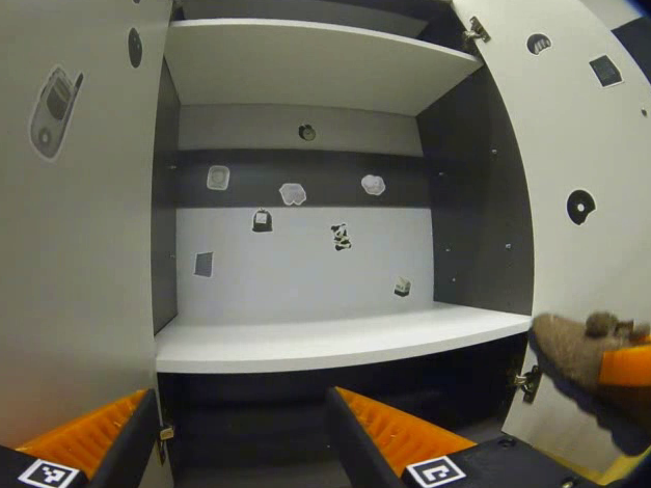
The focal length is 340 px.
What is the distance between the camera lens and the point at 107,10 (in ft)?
0.40

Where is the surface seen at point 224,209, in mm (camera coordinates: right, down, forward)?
(-174, -70, 557)

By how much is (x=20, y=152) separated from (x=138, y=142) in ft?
0.54

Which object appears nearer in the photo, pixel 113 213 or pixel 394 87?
pixel 113 213

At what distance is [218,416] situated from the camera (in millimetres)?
450

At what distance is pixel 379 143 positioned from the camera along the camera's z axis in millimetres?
651

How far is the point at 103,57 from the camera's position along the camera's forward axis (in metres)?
0.13

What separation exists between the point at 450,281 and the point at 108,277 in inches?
22.84

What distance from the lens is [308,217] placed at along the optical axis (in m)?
0.60

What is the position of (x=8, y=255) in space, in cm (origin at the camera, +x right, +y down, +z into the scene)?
(-10.3, 0.4, 7.3)

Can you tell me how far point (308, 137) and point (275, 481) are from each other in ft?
2.08

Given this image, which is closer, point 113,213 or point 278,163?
point 113,213

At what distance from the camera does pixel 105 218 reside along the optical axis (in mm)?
164

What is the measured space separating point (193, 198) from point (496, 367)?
0.60m

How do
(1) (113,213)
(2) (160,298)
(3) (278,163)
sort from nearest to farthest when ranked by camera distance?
(1) (113,213) → (2) (160,298) → (3) (278,163)

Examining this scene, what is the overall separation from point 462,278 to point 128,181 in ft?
1.81

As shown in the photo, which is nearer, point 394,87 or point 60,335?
point 60,335

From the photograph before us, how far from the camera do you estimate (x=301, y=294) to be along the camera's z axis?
593 mm

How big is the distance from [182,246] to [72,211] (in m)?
0.43

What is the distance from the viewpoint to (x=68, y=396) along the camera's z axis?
10.1cm

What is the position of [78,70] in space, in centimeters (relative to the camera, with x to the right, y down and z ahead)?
(-11.3, -10.2, 10.8)

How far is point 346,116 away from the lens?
25.00 inches

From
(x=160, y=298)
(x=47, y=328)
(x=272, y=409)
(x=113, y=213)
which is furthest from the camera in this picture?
(x=272, y=409)
